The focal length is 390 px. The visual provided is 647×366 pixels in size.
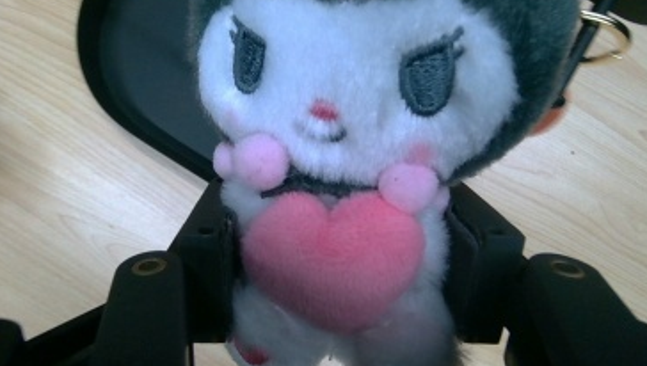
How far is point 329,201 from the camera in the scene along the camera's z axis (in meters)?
0.08

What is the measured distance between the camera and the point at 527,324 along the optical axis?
0.227 feet

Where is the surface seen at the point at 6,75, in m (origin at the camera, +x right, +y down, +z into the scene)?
(-0.253, -0.086, 0.293)

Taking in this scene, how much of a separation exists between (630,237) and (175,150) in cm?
35.6

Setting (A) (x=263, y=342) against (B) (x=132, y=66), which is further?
(B) (x=132, y=66)

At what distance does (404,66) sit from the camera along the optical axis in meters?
0.07

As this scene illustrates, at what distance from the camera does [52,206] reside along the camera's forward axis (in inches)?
11.71

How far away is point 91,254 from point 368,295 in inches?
11.89

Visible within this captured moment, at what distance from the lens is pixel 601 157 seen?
305 millimetres

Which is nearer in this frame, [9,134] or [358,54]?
[358,54]

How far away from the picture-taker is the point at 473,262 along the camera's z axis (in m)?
0.08

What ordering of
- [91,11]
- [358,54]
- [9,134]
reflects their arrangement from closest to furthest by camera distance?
1. [358,54]
2. [91,11]
3. [9,134]

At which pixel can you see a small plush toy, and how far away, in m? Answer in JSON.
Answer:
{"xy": [352, 151], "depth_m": 0.076}

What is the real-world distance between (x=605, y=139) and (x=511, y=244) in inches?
11.56

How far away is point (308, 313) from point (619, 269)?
1.082 feet

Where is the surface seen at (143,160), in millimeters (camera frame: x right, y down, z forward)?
(-143, -18, 297)

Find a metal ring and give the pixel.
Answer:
(605, 34)

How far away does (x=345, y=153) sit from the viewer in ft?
0.25

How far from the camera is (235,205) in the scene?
0.09 m
